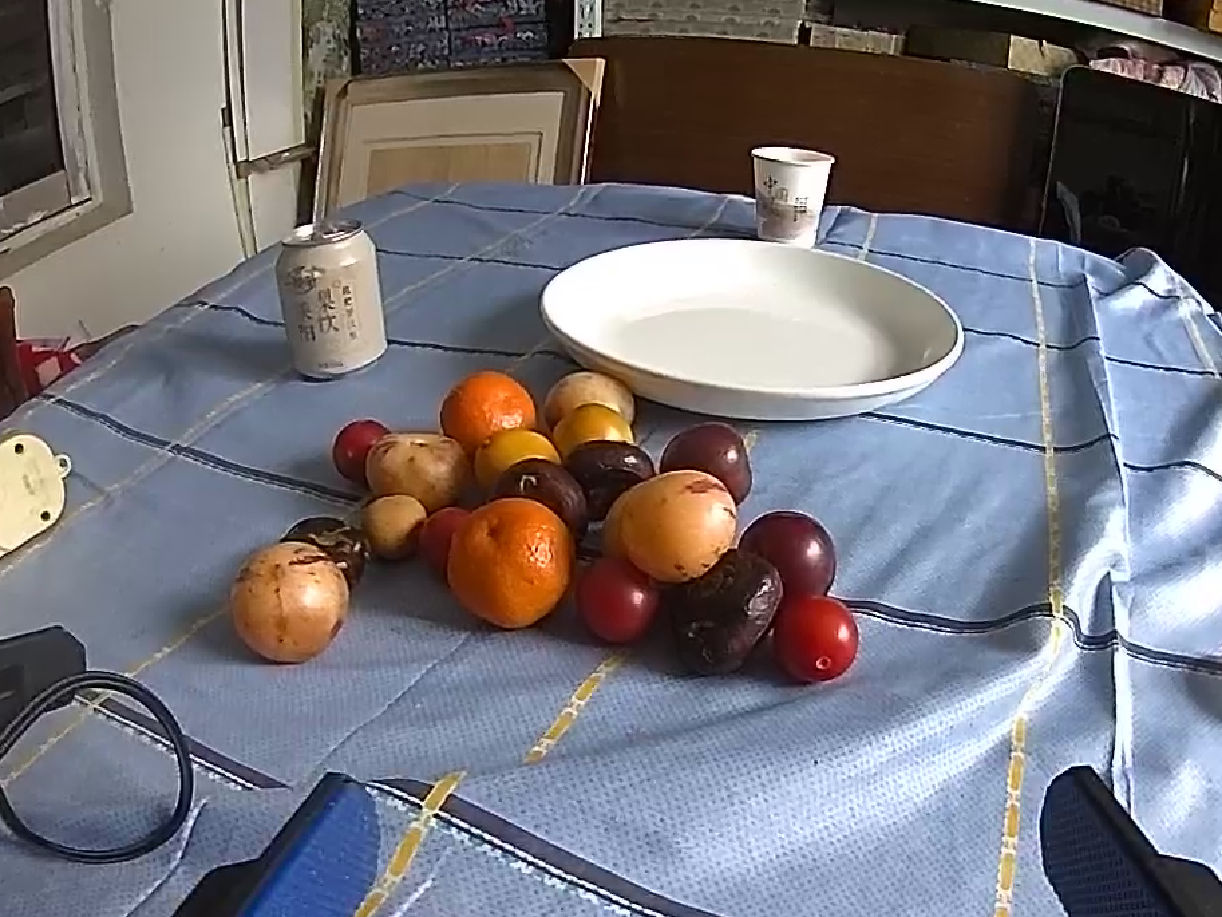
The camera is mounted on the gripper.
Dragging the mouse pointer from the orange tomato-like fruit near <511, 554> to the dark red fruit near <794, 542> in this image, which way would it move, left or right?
right

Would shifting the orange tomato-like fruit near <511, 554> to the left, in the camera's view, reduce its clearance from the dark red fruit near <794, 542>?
no

